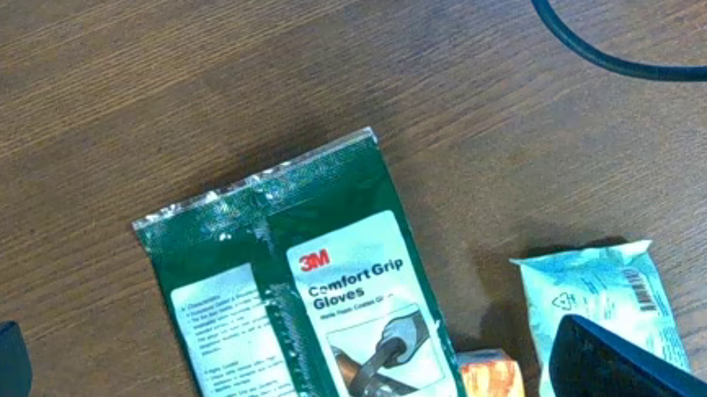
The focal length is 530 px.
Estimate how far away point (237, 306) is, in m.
0.279
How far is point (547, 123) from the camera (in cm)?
31.3
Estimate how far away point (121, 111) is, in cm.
31.4
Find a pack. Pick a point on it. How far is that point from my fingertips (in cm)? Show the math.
Where the fingertips would meet: at (288, 349), depth ≈ 9.5 cm
Pack: at (309, 322), depth ≈ 27.1 cm
Forward = object depth − fingertip depth = 27.1 − 9.5 = 17.6 cm
Right of the fingertips ≈ 0.9 cm
Down from the fingertips ≈ 4.9 cm
Straight-line distance = √(forward² + right² + down²) = √(17.6² + 0.9² + 4.9²) = 18.3 cm
